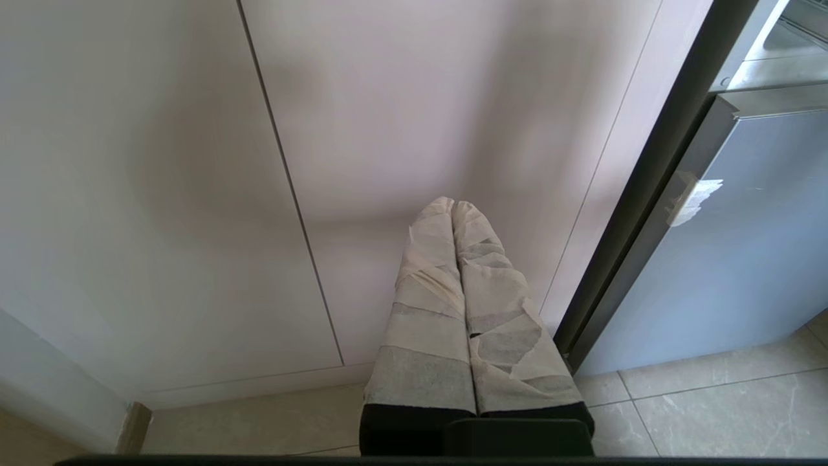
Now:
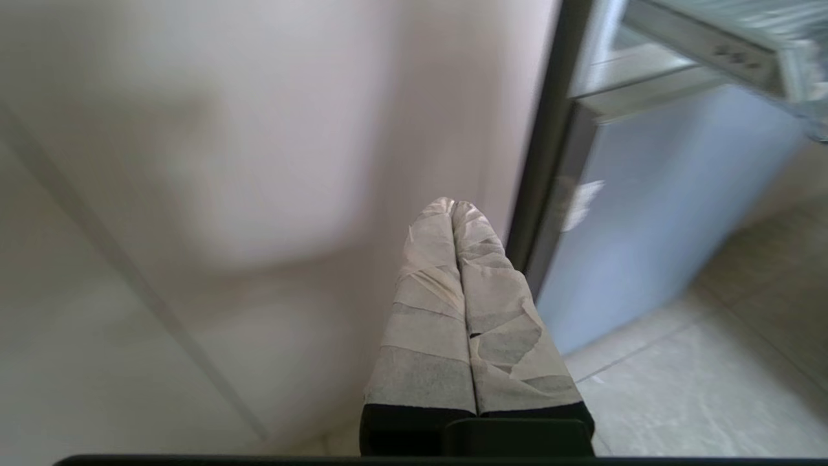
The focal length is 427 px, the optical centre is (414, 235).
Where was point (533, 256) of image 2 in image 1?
[631, 248]
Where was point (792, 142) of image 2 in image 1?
out of view
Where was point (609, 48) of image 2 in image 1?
[766, 46]
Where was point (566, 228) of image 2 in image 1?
[675, 223]
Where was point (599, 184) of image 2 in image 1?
[718, 183]
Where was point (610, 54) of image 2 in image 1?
[767, 53]
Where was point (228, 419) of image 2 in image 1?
[323, 331]
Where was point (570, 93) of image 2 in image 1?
[714, 87]
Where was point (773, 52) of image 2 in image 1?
out of view
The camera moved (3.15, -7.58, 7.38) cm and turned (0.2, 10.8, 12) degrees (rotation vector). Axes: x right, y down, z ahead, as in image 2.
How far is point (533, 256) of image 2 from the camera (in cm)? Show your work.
Same point in image 1: (631, 248)
Lens distortion: small
Corrected for the turn = (631, 248) rotated by (-0.2, -10.8, -12) degrees = (536, 214)
Parallax in y = 214 - 256 = -42 px
Pixels from centre = 214 - 235 = -21 px
Depth = (focal length * move down - pixels from centre * move ahead) / parallax = (427 * (-7.58) - (-21) * 7.38) / (-42) = (-3236.66 - (-154.98)) / (-42) = -3081.68 / (-42) = 73.4 cm
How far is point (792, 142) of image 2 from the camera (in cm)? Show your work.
Same point in image 1: out of view, so can't triangulate
Estimated depth ~ 83.3 cm
